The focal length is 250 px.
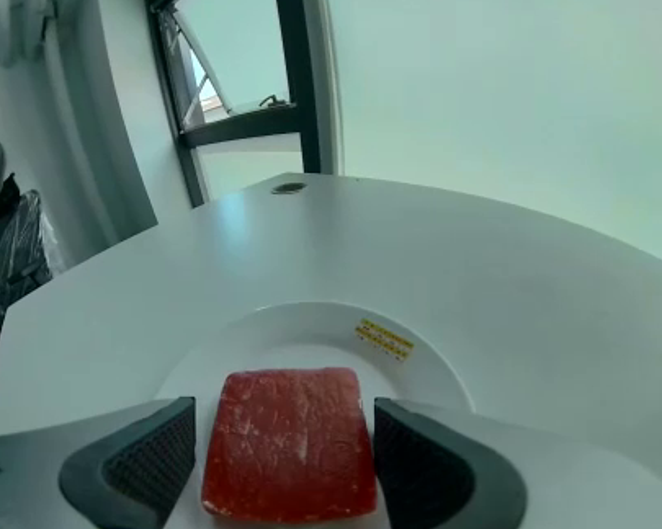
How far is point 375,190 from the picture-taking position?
16.19 inches

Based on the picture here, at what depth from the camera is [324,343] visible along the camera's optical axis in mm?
147

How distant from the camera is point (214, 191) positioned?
1.35 m

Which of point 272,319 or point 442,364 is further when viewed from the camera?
point 272,319

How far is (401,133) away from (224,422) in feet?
2.72

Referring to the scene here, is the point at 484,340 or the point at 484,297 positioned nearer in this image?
the point at 484,340

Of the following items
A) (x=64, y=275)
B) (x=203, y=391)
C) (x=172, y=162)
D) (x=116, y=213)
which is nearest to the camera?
(x=203, y=391)

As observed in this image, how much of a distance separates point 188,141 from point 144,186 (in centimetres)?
37.3

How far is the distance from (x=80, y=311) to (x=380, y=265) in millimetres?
305

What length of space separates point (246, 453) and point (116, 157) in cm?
182.7

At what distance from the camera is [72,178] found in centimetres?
101.0

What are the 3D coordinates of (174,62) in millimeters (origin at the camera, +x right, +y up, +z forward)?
(-773, 1117, 941)

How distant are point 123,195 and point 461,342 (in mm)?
2032

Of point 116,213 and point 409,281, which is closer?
point 409,281

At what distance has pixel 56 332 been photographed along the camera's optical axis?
0.14 m

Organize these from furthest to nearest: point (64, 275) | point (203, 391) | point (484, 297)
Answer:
point (64, 275) > point (484, 297) > point (203, 391)

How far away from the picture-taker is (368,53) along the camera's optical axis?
2.066ft

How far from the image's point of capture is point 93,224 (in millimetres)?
1205

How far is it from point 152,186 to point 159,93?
1.724 feet

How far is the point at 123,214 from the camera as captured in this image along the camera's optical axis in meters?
1.40

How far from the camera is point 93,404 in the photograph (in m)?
0.10

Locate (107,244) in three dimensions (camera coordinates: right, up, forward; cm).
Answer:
(-158.9, 16.8, 131.7)

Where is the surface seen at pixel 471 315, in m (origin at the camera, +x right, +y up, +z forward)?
(0.102, -0.035, 0.171)
